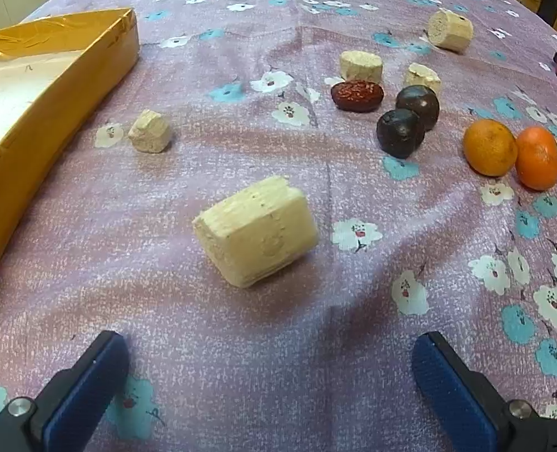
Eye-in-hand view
The camera is separated from the spot at pixel <296, 79> by 19.7 centimeters.
Measured from the camera, the closer of the spot at pixel <124, 378> and the spot at pixel <58, 224> is the spot at pixel <124, 378>.
When the spot at pixel <289, 337> and the spot at pixel <175, 192> are compared by distance to the camera, the closer is the spot at pixel <289, 337>.
In this image, the depth of the spot at pixel <10, 255> is roughly 12.5 centimeters.
From the spot at pixel <289, 337> to the spot at pixel <296, 79> it is 15.5 centimeters.
The spot at pixel <530, 182> appears at a camera distance of 15.0 centimeters.
The spot at pixel <10, 255> and the spot at pixel <58, 224> are 3.0 centimeters apart.
